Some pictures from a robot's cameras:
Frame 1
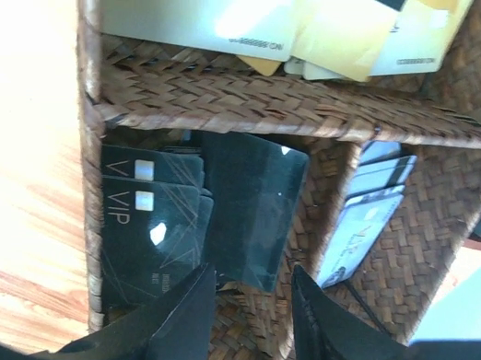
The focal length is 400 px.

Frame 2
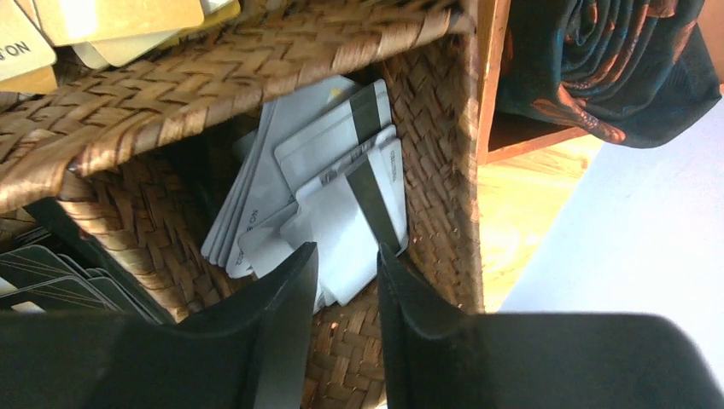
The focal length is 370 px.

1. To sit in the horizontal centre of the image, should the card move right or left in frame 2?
right
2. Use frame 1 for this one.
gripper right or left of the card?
left
